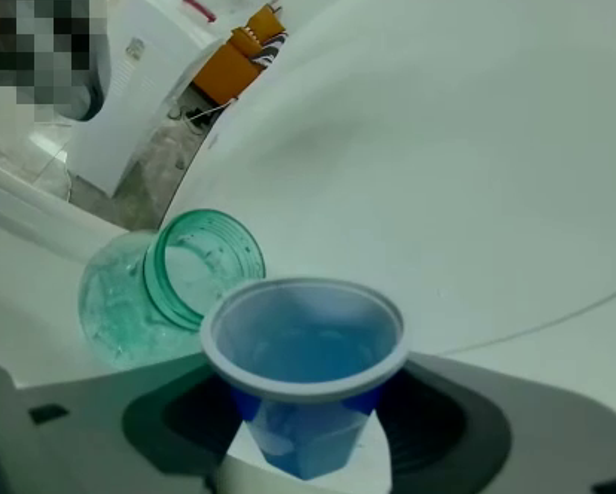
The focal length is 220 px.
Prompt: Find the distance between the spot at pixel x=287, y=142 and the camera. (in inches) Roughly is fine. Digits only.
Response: 16

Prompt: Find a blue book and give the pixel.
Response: no blue book in this image

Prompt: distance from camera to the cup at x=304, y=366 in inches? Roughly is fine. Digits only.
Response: 4

